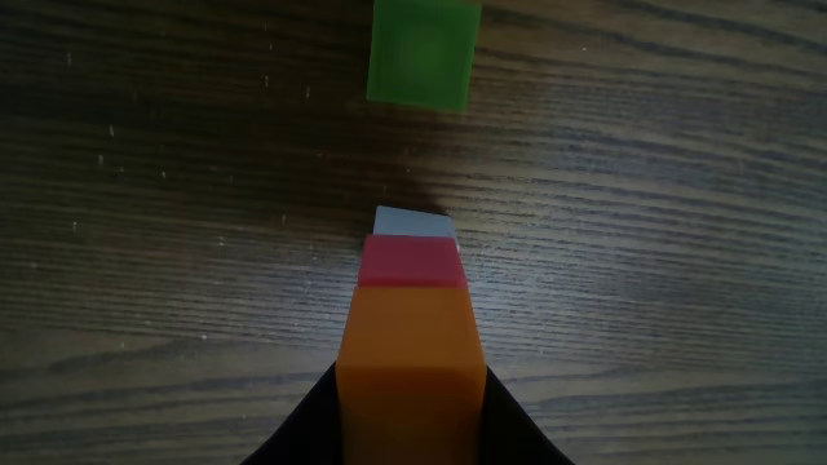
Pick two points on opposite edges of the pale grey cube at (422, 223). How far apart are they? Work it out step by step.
True size ~ 2.6 cm
Edges: (375, 220), (453, 225)
Size in pixels = sqrt((453 - 375)**2 + (225 - 220)**2) = 78 px
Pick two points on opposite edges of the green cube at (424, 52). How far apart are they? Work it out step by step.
True size ~ 2.5 cm
Edges: (371, 48), (473, 56)
Size in pixels = sqrt((473 - 371)**2 + (56 - 48)**2) = 102 px
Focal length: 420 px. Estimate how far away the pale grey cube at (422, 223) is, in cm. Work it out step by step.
Distance = focal length * true size / size in pixels = 420 * 2.6 / 78 = 14.0 cm
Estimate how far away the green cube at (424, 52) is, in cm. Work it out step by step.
Distance = focal length * true size / size in pixels = 420 * 2.5 / 102 = 10.3 cm
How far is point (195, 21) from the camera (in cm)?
12.3
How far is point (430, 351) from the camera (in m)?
0.08
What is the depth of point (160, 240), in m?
0.15
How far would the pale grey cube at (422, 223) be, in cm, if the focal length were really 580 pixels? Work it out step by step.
Distance = focal length * true size / size in pixels = 580 * 2.6 / 78 = 19.3 cm
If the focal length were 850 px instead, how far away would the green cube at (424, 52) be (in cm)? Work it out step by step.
Distance = focal length * true size / size in pixels = 850 * 2.5 / 102 = 20.8 cm
